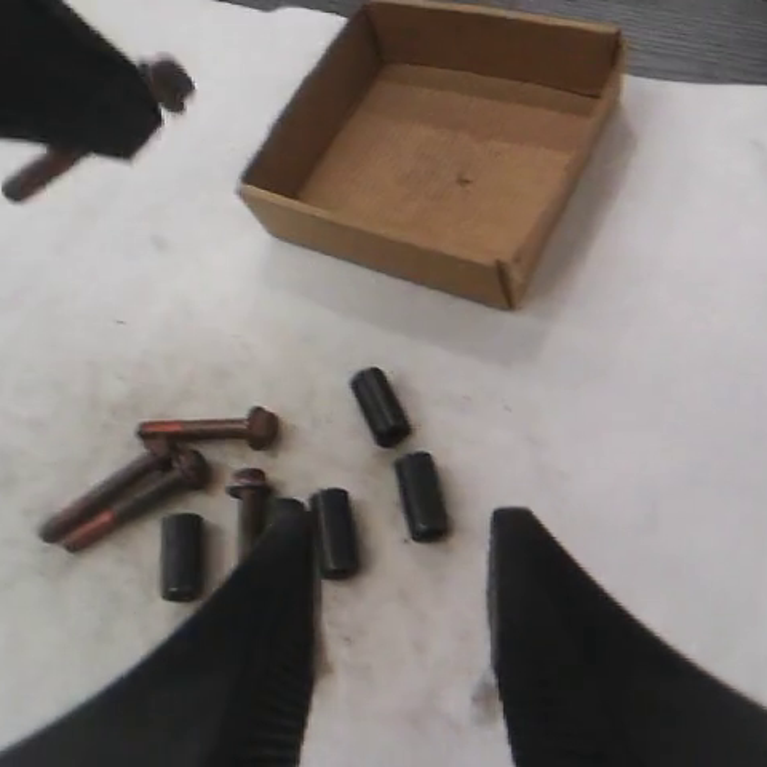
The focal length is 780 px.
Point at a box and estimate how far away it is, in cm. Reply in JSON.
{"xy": [373, 246], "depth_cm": 38.7}
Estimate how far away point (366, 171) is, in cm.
44.6
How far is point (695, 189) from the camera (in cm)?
39.0
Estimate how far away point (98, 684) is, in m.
0.33
